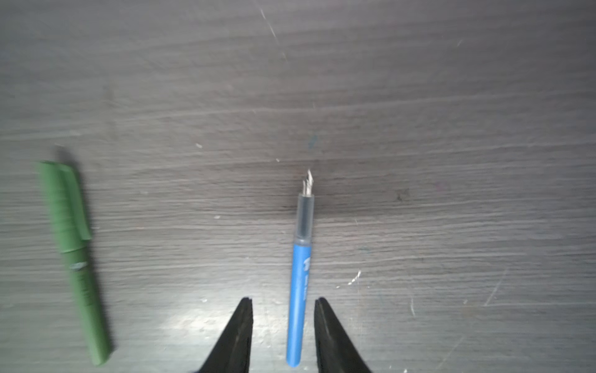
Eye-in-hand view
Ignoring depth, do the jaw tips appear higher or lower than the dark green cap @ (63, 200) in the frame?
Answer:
lower
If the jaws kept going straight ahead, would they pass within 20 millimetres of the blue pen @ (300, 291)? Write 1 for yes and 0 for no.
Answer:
0
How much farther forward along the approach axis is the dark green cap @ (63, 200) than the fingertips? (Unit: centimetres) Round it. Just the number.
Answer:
6
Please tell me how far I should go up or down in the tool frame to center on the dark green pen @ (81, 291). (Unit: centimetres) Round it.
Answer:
down 4
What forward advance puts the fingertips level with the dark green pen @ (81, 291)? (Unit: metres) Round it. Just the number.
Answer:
0.04
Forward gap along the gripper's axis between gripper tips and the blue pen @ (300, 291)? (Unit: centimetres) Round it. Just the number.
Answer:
3
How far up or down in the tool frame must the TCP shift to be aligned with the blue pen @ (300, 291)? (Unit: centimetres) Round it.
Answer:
down 3
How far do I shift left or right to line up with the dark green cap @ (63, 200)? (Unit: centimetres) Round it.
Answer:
left 15
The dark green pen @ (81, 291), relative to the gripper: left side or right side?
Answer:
left
